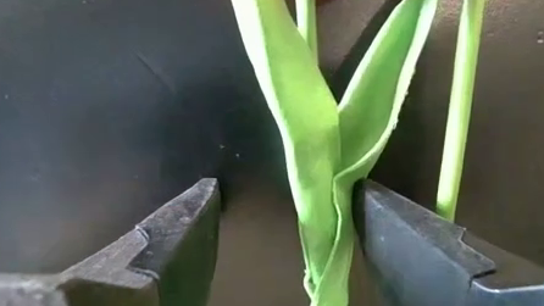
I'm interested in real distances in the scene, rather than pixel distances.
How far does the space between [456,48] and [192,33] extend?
0.061m

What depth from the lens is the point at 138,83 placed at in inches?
3.62

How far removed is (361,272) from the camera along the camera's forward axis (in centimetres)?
10.9

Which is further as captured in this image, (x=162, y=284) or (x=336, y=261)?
(x=336, y=261)

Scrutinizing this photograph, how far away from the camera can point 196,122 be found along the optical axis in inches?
3.72

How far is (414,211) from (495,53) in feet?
0.135

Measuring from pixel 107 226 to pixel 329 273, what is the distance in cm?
5.9

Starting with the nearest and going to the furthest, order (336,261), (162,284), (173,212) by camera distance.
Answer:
(162,284), (173,212), (336,261)

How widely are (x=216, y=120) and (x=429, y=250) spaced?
5.3 centimetres

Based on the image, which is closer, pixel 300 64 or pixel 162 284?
pixel 162 284

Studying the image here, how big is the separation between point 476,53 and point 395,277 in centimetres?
5.3

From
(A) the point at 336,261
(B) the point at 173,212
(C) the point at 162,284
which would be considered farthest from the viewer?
(A) the point at 336,261

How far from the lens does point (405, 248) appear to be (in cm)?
8.1

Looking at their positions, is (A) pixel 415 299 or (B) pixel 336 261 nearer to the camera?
(A) pixel 415 299

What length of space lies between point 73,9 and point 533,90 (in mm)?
108

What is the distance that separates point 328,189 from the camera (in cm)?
9.6

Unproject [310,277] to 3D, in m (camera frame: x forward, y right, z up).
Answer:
(0.103, 0.010, -0.032)

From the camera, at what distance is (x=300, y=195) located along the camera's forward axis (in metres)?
0.094

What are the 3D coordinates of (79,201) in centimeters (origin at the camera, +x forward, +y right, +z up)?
(10.1, -5.0, -1.3)

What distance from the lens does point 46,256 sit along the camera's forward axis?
0.348 feet

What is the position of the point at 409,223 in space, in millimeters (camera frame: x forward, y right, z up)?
(80, 27, -14)

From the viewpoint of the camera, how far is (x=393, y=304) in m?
0.087

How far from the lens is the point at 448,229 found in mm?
77
